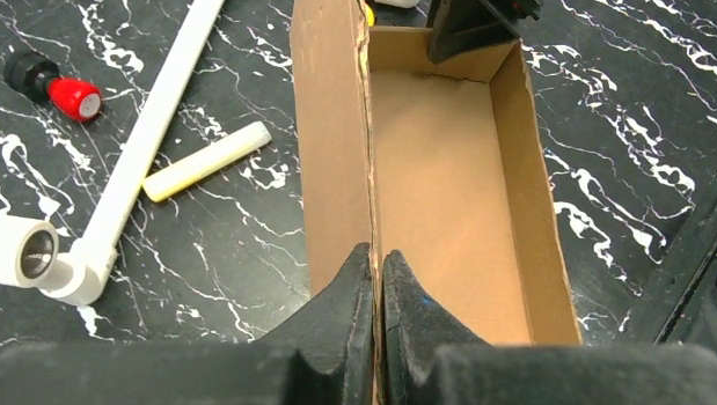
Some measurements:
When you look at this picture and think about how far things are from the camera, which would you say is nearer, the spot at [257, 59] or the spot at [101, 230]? The spot at [101, 230].
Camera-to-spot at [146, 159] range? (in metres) 0.45 metres.
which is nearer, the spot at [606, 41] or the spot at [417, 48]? The spot at [417, 48].
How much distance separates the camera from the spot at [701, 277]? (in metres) 0.44 metres.
